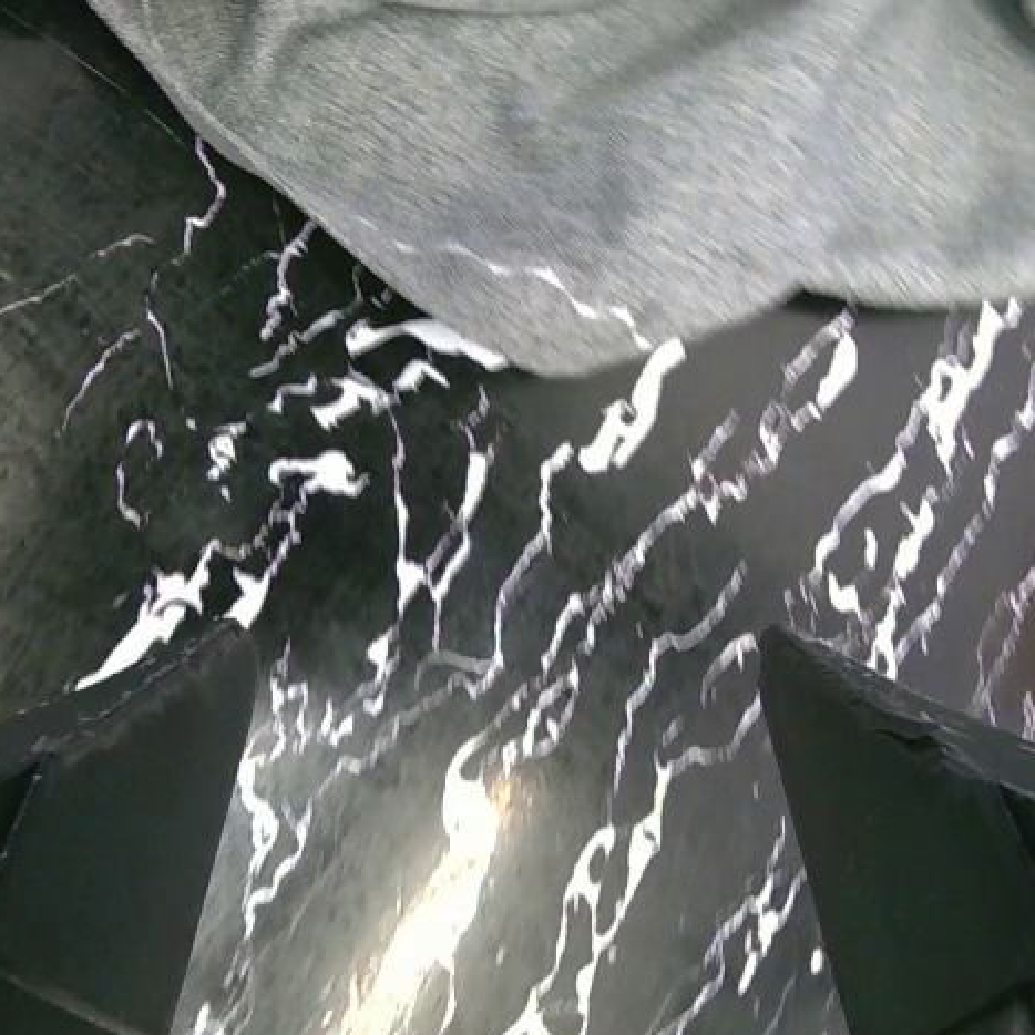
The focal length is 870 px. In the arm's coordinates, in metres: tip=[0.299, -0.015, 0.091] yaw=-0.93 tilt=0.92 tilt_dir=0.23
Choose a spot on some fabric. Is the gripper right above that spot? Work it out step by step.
Fabric: pixel (588, 178)
Spot straight below the gripper: (366, 600)
Error right in the picture ≈ 0.049 m
Error up in the picture ≈ 0.107 m
Picture right, in the arm's axes = (cos(yaw), sin(yaw)) = (cos(-0.93), sin(-0.93)) = (0.598, -0.802)
Picture up, in the arm's axes = (-sin(yaw), cos(yaw)) = (0.802, 0.598)
Move = error right * picture right + error up * picture up = 0.049 * (0.598, -0.802) + 0.107 * (0.802, 0.598) = (0.115, 0.025) m
New position = tip + move = (0.299, -0.015) + (0.115, 0.025) = (0.414, 0.010) m
Distance to move = sqrt(0.115^2 + 0.025^2) = 0.118 m
Lined up (within 0.02 m)? 0.118 >= 0.02, so no
